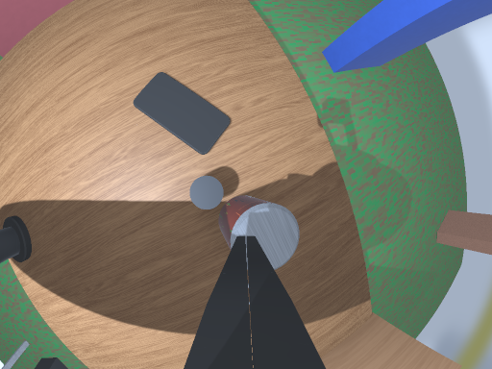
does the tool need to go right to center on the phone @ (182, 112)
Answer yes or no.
No
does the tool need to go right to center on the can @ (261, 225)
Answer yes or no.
Yes
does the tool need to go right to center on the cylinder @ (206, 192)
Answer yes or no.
No
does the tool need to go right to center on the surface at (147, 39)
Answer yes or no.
No
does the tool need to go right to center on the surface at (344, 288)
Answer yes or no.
Yes
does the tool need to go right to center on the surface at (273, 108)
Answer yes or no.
Yes
